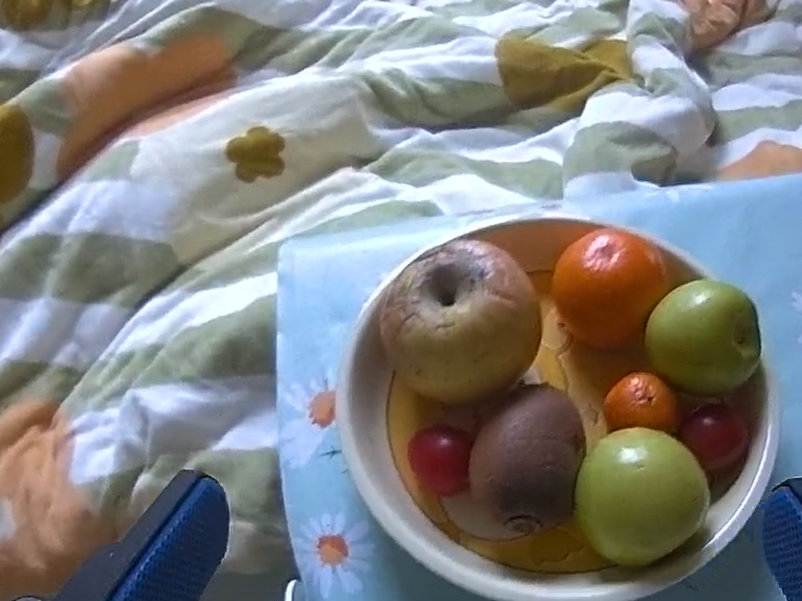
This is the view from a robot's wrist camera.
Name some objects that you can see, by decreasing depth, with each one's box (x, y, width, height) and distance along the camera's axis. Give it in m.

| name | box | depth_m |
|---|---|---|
| small orange fruit | [551, 228, 120, 121] | 0.293 |
| small orange fruit | [603, 372, 77, 62] | 0.271 |
| red round fruit | [678, 403, 72, 73] | 0.263 |
| green apple | [645, 279, 116, 117] | 0.263 |
| red round fruit | [407, 425, 66, 72] | 0.261 |
| brown kiwi | [470, 385, 115, 150] | 0.245 |
| green apple | [575, 428, 134, 139] | 0.226 |

